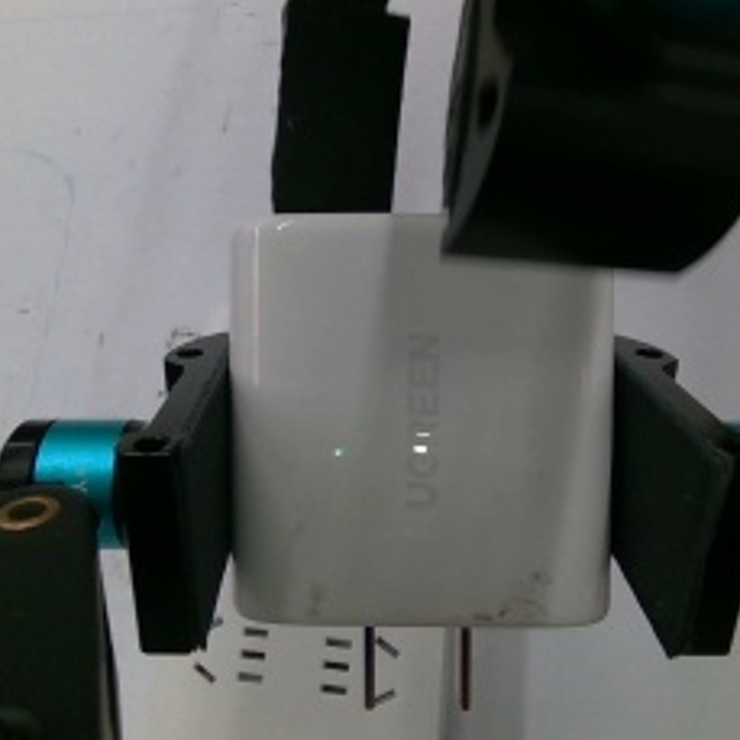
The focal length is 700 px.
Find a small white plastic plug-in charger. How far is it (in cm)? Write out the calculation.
Pixel: (421, 370)
Edges: (421, 218), (421, 625)
Size in the image = 625 - 218 = 407 px
Actual size ≈ 5.2 cm
Distance from the camera = focal length * actual size / size in the image = 700 * 5.2 / 407 = 8.9 cm
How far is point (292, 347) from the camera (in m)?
0.091
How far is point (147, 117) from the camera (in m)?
0.320
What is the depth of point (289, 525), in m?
0.091
